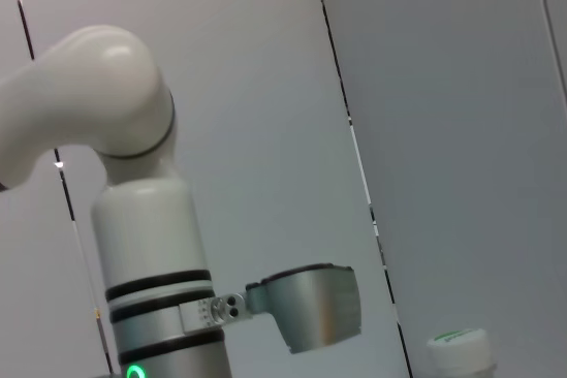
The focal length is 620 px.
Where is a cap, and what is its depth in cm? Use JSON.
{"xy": [460, 353], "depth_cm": 31.6}
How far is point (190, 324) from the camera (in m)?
0.36
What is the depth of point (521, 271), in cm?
66.4
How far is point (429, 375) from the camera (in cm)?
89.1
